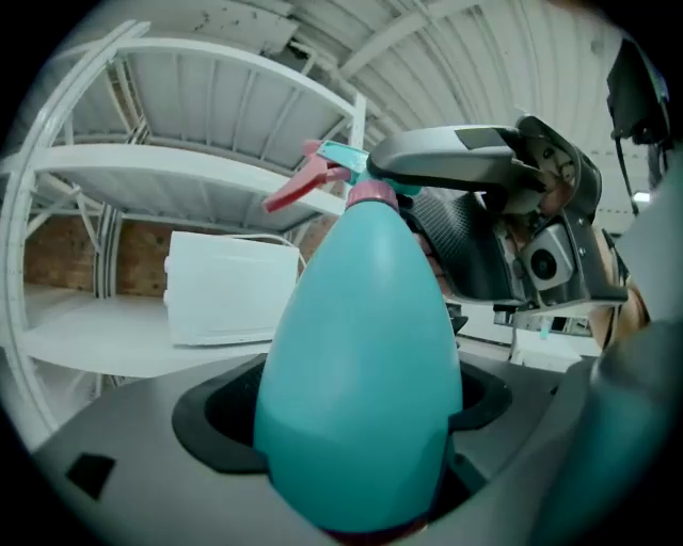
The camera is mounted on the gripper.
Prompt: Is it the spot at pixel x=393, y=280 or the spot at pixel x=240, y=179 that's closer to the camera?
Response: spot at pixel x=393, y=280

Prompt: Tell me the distance from the viewpoint to the spot at pixel x=489, y=353. Answer in mm.
Response: 2292

Prompt: Depth of the spot at pixel x=473, y=319 minus depth of the spot at pixel x=483, y=352 in mm?
Response: 381

Prompt: Find the distance between the spot at pixel x=315, y=208 and the camera. Answer in mm.
Response: 410

Prompt: Checking: how far is the spot at pixel x=243, y=326 from my camera right now in mm?
Response: 331

Prompt: I want to know how far the spot at pixel x=240, y=179 is from the spot at pixel x=315, y=208. Answer in mm.
Response: 195

Prompt: So how far is the spot at pixel x=483, y=352 from the spot at pixel x=243, y=326 in mm?
Response: 3815

